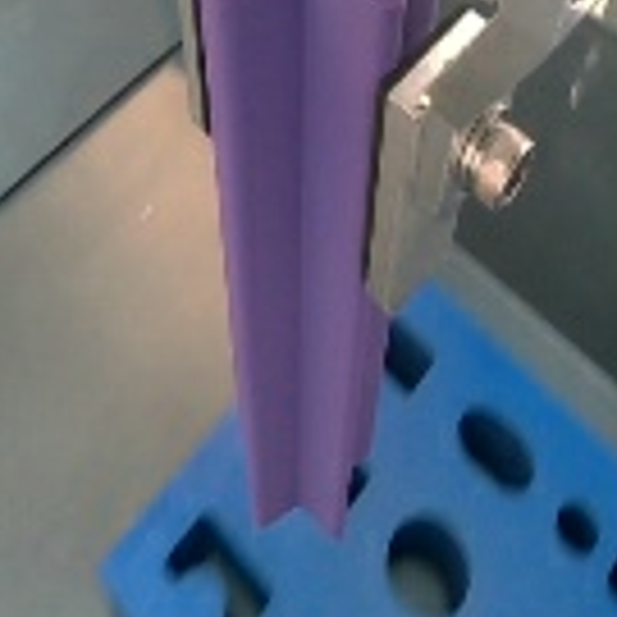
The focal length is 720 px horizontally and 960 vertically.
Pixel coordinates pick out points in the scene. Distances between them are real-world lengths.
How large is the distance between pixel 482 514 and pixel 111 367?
24.1 cm

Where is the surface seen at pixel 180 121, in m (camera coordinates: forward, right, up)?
(0.558, -0.101, 0.111)

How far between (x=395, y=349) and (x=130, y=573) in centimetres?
18.7

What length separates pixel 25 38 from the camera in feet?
1.716

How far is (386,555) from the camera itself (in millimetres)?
368

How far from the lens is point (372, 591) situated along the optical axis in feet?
1.177

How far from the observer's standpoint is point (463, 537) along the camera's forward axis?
373mm

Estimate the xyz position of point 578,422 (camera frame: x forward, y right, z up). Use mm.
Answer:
(404, 151, -48)

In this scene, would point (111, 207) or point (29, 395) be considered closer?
point (29, 395)

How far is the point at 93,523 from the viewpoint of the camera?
16.45 inches

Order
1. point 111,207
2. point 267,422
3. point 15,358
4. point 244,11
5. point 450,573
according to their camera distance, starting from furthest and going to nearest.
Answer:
point 111,207, point 15,358, point 450,573, point 267,422, point 244,11

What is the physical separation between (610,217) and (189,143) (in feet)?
0.987

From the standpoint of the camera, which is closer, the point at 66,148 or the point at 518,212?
the point at 518,212

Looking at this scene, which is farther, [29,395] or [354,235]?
[29,395]

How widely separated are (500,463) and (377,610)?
0.372ft

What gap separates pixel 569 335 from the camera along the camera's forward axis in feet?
1.579

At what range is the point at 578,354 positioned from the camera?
18.97 inches

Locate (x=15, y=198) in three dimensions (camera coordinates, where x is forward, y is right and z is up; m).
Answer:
(0.519, -0.217, 0.061)

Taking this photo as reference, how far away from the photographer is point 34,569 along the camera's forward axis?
1.327 ft

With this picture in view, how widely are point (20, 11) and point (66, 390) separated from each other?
22.4 cm

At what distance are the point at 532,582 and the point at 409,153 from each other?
300 mm

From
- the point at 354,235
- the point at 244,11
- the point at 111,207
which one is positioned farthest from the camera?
the point at 111,207

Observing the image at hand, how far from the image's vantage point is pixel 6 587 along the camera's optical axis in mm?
399
